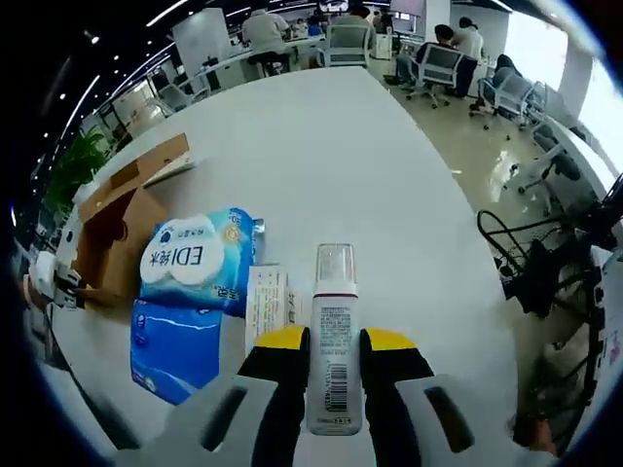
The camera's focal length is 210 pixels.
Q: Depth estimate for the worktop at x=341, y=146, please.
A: 0.305 m
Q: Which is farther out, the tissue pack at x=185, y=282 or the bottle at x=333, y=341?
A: the tissue pack
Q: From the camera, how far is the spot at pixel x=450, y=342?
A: 0.152 m
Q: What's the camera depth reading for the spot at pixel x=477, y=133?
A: 1.668 m
